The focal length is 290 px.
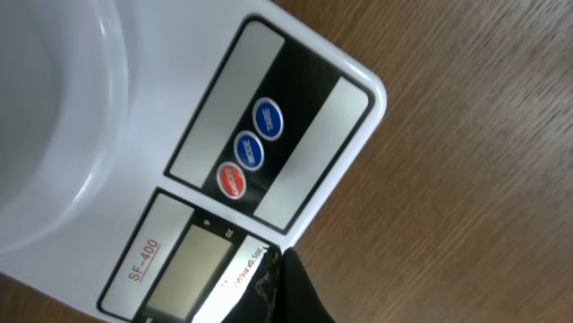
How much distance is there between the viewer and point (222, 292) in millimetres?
131

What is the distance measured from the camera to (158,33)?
0.10 metres

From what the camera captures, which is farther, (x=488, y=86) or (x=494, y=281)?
(x=494, y=281)

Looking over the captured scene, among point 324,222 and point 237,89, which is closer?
point 237,89

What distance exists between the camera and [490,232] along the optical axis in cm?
13.6

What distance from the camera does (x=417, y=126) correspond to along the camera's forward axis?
125 millimetres

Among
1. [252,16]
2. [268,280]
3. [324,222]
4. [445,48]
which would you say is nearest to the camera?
[268,280]

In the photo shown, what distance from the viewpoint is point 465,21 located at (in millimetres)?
115

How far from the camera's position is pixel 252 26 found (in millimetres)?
98

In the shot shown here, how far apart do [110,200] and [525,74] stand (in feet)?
0.58

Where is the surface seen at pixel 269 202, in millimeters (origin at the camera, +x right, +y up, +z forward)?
(-7, -16, 119)

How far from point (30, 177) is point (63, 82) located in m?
0.03

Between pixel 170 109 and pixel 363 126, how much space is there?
72 millimetres

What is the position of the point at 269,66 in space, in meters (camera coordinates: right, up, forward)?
(-0.006, 0.034, 0.102)

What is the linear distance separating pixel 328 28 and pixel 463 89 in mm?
62

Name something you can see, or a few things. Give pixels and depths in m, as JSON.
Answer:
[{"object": "scale", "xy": [269, 135], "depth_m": 0.110}, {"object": "bowl", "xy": [45, 135], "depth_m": 0.089}]

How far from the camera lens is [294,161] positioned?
0.375 feet

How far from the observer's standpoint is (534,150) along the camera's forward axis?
126mm
